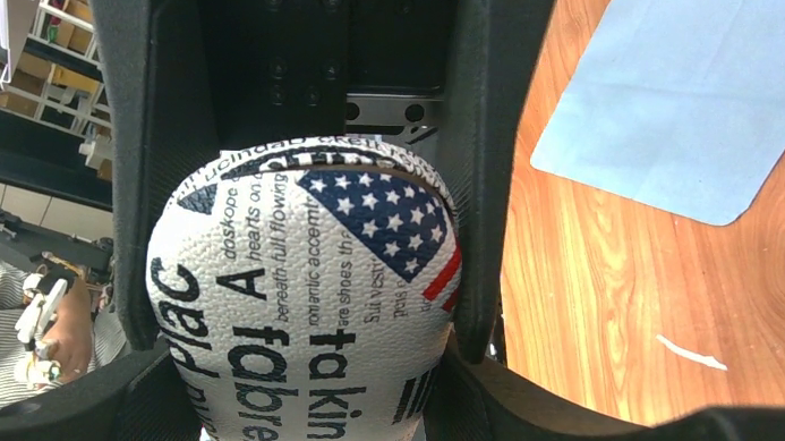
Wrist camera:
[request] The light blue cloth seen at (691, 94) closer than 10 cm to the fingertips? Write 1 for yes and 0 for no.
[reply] 0
